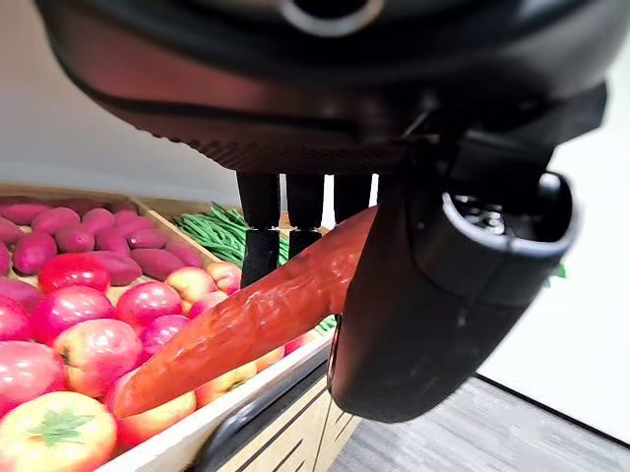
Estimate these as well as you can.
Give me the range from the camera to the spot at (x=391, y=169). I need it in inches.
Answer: 2.9in.
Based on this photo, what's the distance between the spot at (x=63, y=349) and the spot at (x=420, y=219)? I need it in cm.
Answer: 35.5cm.
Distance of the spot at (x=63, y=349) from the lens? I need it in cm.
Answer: 27.1cm.
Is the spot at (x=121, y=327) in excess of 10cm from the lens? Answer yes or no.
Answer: Yes.
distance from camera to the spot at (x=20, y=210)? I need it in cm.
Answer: 47.1cm.
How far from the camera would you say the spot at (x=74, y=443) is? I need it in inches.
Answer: 8.0in.
